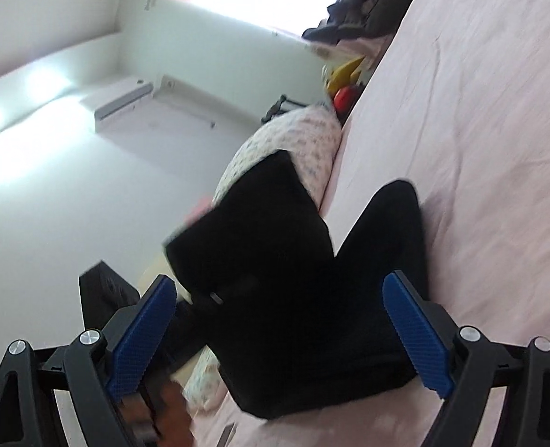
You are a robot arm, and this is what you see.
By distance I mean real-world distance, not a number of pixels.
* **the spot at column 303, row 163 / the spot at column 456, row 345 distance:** 900 millimeters
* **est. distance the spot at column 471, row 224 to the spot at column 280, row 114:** 2270 millimeters
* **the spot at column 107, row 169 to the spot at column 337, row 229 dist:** 1885 millimeters
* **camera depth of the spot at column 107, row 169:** 1850 millimeters
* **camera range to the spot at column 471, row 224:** 182 millimeters
